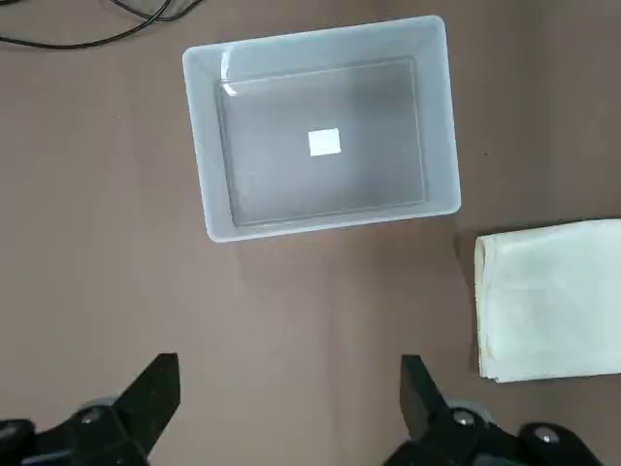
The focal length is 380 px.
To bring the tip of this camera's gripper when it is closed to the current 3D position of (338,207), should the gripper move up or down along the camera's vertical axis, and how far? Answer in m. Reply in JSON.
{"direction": "up", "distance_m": 0.098}

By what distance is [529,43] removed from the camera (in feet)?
1.80

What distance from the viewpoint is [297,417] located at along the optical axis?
600mm

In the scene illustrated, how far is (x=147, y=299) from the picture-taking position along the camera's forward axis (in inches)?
23.13

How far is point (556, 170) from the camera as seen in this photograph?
565 millimetres

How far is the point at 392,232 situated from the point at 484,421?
49.1 cm

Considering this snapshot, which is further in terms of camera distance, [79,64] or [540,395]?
[540,395]

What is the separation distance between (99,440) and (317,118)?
53.3cm

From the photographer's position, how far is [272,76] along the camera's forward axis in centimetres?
55.7

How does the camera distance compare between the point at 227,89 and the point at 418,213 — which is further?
the point at 227,89

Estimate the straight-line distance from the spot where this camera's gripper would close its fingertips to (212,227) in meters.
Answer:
0.35

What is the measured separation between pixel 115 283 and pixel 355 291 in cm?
37.4

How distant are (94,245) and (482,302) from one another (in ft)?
1.99

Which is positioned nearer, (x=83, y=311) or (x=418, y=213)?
(x=418, y=213)

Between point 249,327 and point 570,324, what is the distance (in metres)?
0.49

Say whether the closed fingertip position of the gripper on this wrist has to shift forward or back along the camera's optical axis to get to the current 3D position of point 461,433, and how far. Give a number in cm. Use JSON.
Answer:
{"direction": "back", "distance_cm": 6.7}

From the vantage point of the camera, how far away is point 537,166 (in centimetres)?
56.5

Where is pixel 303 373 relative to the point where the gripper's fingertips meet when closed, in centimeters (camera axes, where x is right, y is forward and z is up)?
(-0.6, 43.8, -16.3)

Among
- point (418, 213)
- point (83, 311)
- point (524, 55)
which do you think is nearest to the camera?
point (418, 213)

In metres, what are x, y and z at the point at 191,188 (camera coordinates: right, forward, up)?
(-0.184, 0.573, 0.076)

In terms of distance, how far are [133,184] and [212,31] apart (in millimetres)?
258

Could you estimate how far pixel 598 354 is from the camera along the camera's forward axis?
1.874ft

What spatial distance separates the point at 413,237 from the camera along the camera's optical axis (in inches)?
22.69

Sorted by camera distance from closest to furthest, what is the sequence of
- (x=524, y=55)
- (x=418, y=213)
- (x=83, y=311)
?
(x=418, y=213) < (x=524, y=55) < (x=83, y=311)

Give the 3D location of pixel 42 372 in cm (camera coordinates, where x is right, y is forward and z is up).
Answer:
(-43.3, 59.9, -21.5)

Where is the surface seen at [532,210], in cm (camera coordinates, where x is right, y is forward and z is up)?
(33.6, 57.1, 4.3)

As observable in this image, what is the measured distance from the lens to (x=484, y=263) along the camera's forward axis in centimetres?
56.7
